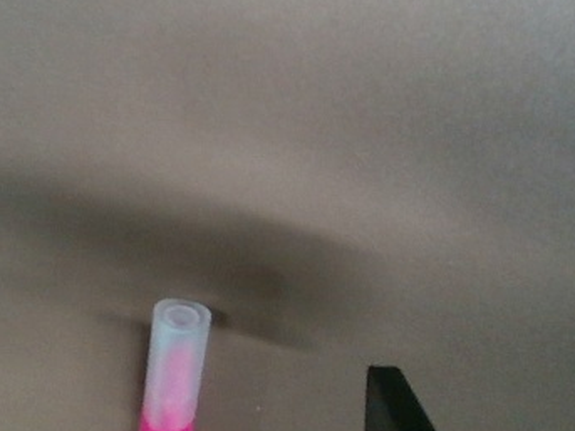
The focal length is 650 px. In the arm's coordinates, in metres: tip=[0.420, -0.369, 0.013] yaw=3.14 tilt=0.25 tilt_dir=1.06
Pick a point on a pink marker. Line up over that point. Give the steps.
Pink marker: pixel (180, 321)
Where the gripper would land: (187, 365)
Error right in the image ~ -0.001 m
Error up in the image ~ 0.013 m
Image right, in the arm's axes = (cos(yaw), sin(yaw)) = (cos(3.14), sin(3.14)) = (-1.000, 0.002)
Image up, in the arm's axes = (-sin(yaw), cos(yaw)) = (-0.002, -1.000)
Move = error right * image right + error up * image up = -0.001 * (-1.000, 0.002) + 0.013 * (-0.002, -1.000) = (0.001, -0.013) m
New position = tip + move = (0.420, -0.369) + (0.001, -0.013) = (0.421, -0.382) m
Length of the move = sqrt(0.001**2 + (-0.013)**2) = 0.013 m
Already lined up (within 0.02 m)? 0.013 < 0.02, so yes
